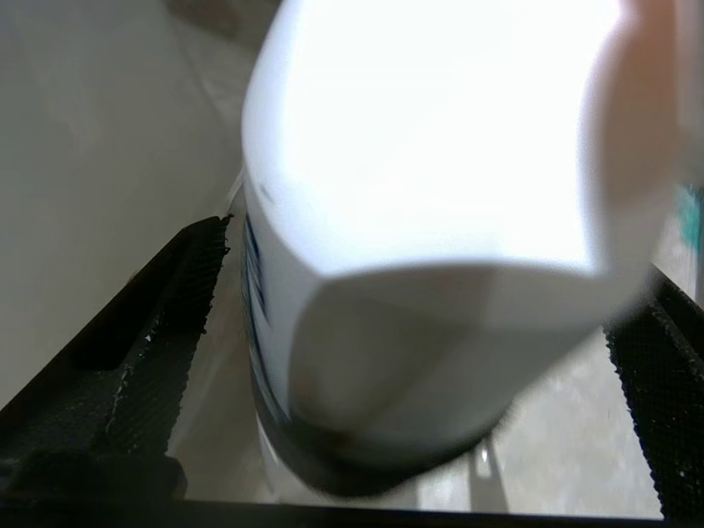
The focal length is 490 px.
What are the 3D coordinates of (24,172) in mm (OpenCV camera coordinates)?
(-118, -33, 174)

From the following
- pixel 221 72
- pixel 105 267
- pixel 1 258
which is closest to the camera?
pixel 1 258

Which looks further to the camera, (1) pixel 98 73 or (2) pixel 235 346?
(2) pixel 235 346

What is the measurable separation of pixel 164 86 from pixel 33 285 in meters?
0.11

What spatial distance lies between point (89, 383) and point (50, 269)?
5.94 inches

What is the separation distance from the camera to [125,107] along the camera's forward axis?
0.689ft

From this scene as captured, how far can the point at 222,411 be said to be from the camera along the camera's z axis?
0.864 ft

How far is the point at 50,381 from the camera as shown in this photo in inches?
2.87

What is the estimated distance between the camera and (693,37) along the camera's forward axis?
0.893ft

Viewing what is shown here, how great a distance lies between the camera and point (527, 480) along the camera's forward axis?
261 millimetres

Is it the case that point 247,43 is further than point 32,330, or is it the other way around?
point 247,43

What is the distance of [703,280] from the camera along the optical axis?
33.3 cm

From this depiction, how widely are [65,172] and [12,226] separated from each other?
0.03 metres

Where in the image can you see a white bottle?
(432, 216)

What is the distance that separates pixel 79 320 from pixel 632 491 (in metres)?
0.30

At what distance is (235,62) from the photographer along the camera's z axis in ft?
1.30

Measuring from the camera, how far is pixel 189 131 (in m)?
0.26

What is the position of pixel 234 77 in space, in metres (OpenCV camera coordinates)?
(-0.094, -0.150, 0.388)
